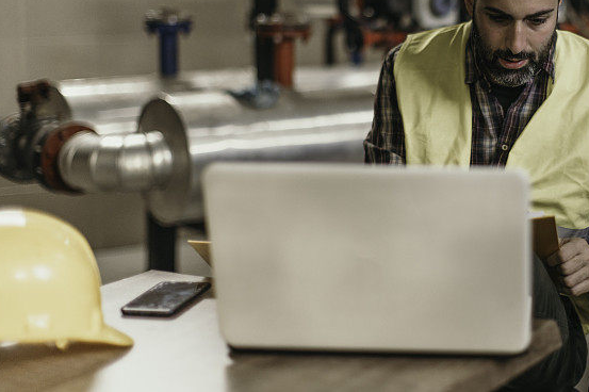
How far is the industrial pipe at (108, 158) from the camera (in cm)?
398.0
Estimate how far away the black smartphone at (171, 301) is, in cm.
287.2
